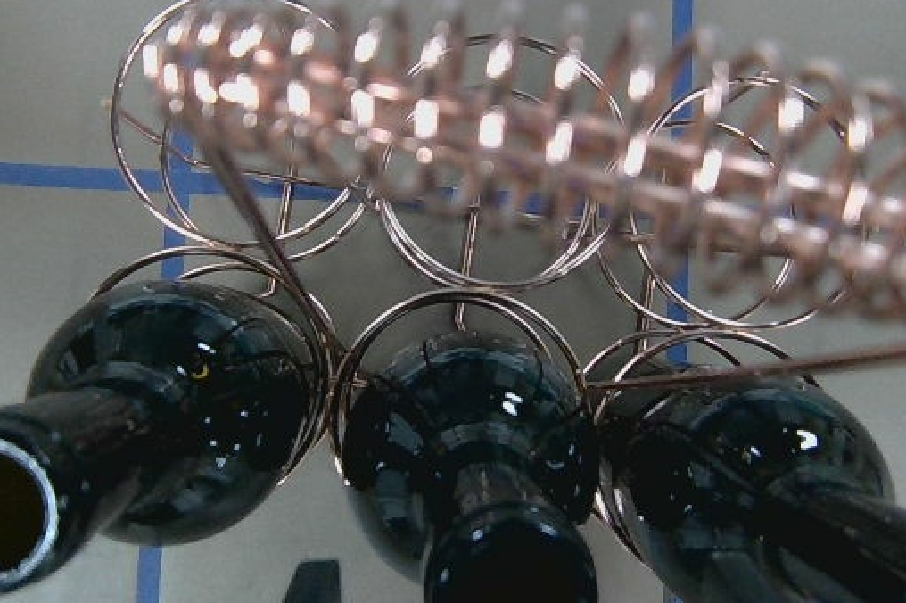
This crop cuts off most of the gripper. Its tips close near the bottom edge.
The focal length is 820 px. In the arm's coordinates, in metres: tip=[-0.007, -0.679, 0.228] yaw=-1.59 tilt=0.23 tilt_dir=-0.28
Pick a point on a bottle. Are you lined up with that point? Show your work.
Bottle: at (468, 441)
Spot straight below the gripper: (521, 593)
Offset right in the image ≈ -0.008 m
Offset up in the image ≈ 0.027 m
Image right, in the arm's axes = (cos(yaw), sin(yaw)) = (cos(-1.59), sin(-1.59)) = (-0.019, -1.000)
Image up, in the arm's axes = (-sin(yaw), cos(yaw)) = (1.000, -0.019)
Move = offset right × image right + offset up × image up = -0.008 × (-0.019, -1.000) + 0.027 × (1.000, -0.019) = (0.027, 0.007) m
Target = tip + move = (-0.007, -0.679) + (0.027, 0.007) = (0.020, -0.672) m
Length of the move = √(0.027² + 0.007²) = 0.028 m
Lined up (within 0.02 m)? 0.028 ≥ 0.02, so no
